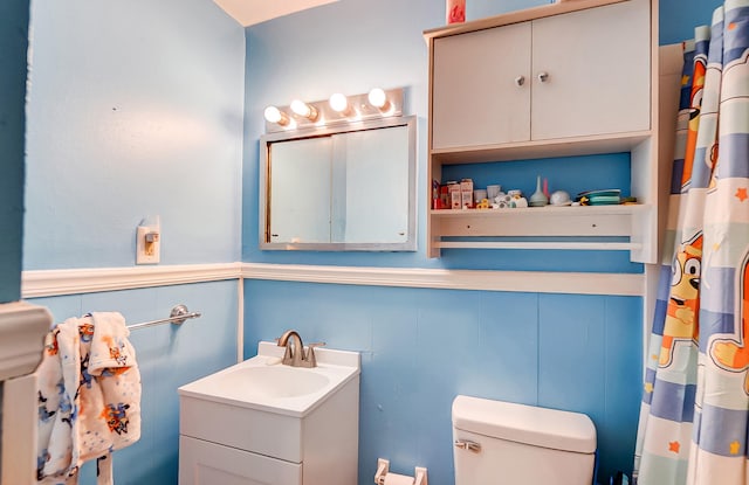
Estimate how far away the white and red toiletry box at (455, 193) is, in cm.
127.9
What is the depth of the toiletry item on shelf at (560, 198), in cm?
115.3
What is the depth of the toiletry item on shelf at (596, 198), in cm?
110.2
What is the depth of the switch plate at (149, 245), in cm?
128.8
